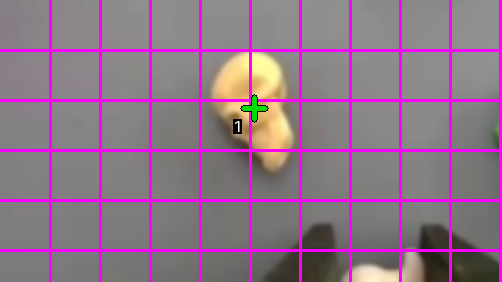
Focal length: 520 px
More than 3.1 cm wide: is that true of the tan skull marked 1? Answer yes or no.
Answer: No
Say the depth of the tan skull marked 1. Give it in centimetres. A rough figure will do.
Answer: Approximately 10 cm
